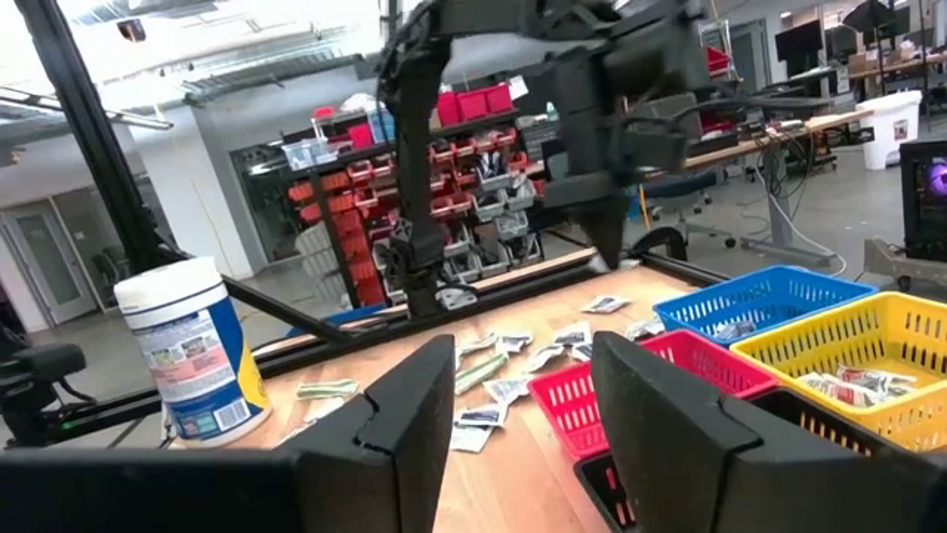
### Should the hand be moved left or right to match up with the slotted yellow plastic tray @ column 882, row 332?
Right.

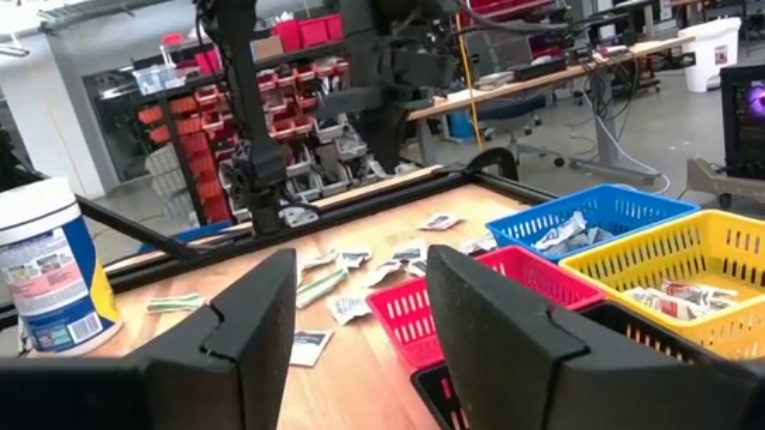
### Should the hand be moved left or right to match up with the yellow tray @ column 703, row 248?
Right.

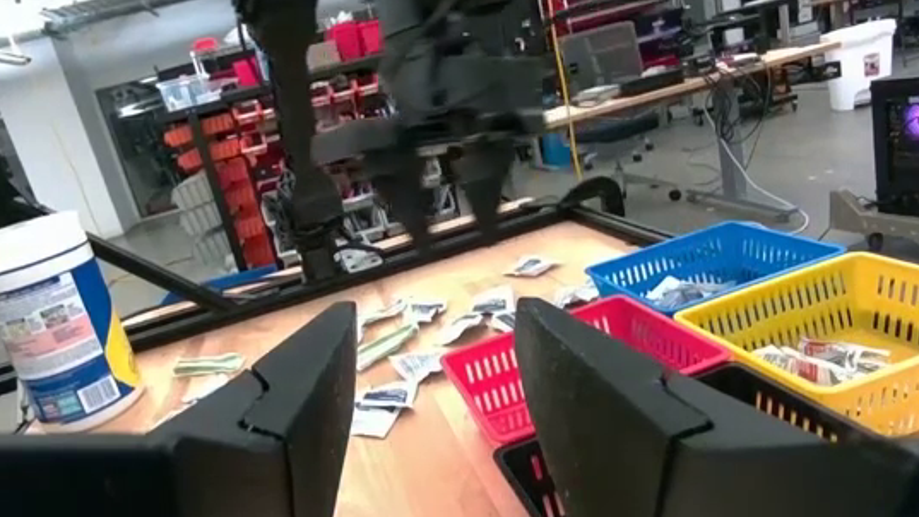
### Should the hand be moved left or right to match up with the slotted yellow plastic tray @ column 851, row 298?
Right.

